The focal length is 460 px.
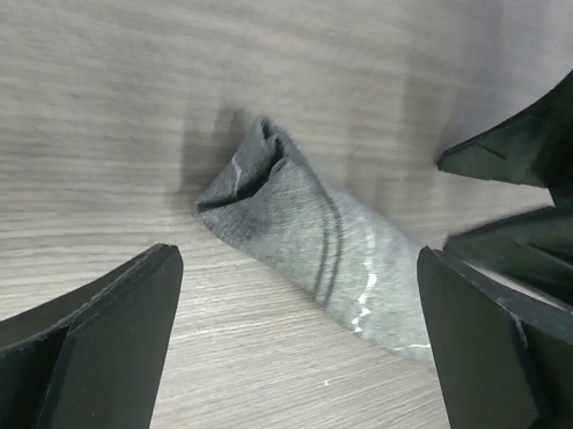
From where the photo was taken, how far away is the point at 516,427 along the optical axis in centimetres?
8.2

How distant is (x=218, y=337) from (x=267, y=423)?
73 mm

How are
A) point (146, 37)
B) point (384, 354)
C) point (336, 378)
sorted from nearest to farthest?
1. point (146, 37)
2. point (336, 378)
3. point (384, 354)

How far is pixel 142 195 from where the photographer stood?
8.23 inches

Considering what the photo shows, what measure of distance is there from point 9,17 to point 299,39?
12.9 cm

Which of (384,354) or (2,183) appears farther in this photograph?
(384,354)

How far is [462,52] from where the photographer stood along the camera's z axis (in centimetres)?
30.7

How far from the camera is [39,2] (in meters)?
0.173

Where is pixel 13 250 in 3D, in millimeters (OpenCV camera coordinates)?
(-109, 14, 186)

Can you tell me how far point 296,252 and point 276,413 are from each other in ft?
0.393

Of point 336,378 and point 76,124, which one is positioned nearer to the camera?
point 76,124

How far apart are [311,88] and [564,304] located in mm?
175

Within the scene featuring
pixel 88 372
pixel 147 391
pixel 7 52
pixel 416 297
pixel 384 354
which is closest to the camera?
pixel 88 372

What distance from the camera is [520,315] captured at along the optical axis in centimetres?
8.7

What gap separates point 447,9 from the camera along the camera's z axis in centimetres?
29.1

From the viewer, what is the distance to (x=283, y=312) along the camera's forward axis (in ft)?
0.874

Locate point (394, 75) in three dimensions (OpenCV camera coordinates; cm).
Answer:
(6.7, -8.6, 27.7)

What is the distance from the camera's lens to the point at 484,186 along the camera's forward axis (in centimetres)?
35.2

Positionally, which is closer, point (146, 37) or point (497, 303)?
point (497, 303)

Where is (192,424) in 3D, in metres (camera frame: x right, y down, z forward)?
(-0.050, 0.113, 0.248)

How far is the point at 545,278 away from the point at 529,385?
18.0 cm

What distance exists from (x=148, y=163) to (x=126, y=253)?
0.042 metres

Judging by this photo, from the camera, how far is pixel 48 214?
7.47 inches
